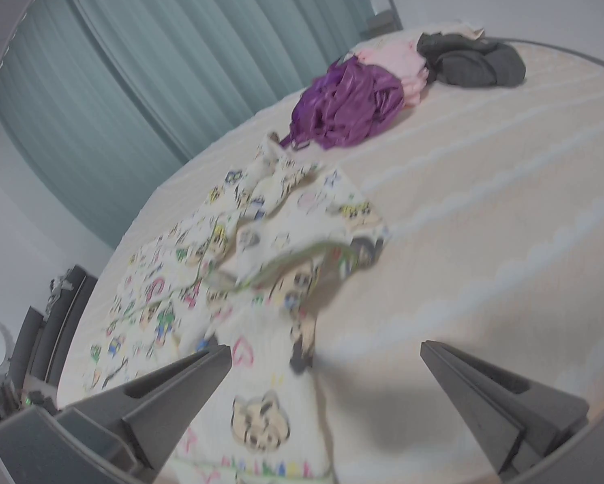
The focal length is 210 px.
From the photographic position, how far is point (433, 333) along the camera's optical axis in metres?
0.10

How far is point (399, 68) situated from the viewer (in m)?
0.29

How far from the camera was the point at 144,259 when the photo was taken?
1.508 ft

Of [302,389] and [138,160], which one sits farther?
[138,160]

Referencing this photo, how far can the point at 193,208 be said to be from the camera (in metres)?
0.49

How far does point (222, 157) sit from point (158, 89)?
115.9cm

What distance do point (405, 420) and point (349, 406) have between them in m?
0.03

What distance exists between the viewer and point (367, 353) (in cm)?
11.7

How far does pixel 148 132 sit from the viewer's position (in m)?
1.31

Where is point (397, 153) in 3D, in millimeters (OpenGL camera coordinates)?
(116, 109, -230)

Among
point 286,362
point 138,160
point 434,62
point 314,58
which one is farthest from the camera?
point 138,160

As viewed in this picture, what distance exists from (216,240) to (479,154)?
0.32m

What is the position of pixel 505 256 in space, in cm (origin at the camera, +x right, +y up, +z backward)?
(13.5, -1.0, -10.3)

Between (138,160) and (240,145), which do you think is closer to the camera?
(240,145)

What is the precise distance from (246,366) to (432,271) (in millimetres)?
150

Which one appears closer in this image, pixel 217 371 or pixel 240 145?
pixel 217 371

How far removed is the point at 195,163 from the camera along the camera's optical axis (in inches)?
40.09

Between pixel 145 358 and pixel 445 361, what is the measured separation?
312 millimetres

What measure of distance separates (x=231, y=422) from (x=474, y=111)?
17.47 inches

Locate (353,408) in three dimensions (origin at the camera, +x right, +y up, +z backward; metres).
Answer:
(0.028, -0.097, -0.100)

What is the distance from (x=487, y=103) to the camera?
20.7 cm

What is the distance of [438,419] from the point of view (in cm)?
7.5

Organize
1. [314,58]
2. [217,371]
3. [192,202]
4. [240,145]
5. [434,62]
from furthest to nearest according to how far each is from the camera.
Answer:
[314,58] → [240,145] → [192,202] → [434,62] → [217,371]
